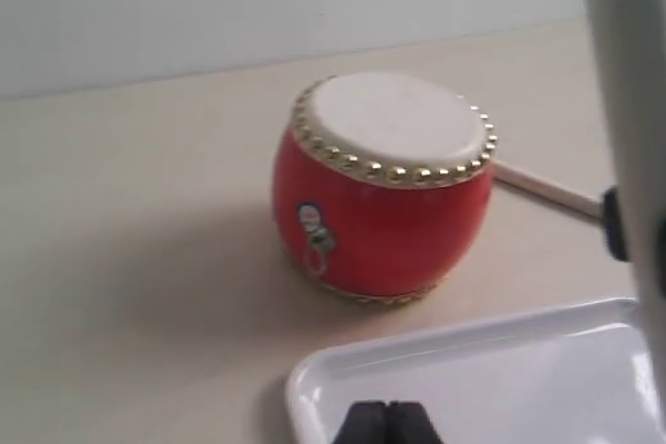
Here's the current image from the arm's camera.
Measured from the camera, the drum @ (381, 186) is 33.9 cm away.
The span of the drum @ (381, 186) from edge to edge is 12.8 cm.
